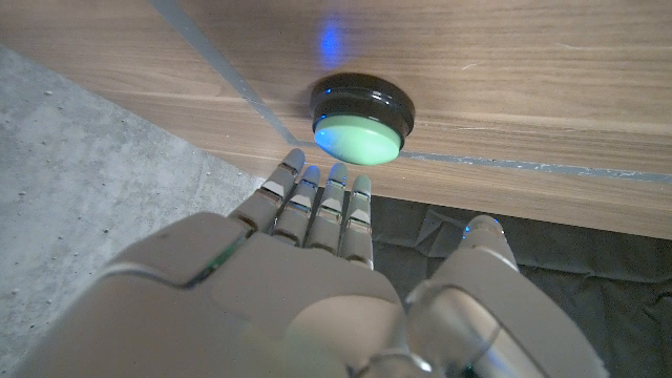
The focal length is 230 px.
I want to know how far the button at x=359, y=138 is from the camera. In inches, please. Leave out the unit. 6.4
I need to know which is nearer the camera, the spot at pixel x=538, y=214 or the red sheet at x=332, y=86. No red sheet visible.
what is distance of the spot at pixel x=104, y=57 to the camera
In inches, please. Leave out the unit. 7.6
how far between the spot at pixel x=71, y=132 and the spot at pixel x=76, y=65
In inches, please. Leave out the unit. 3.4
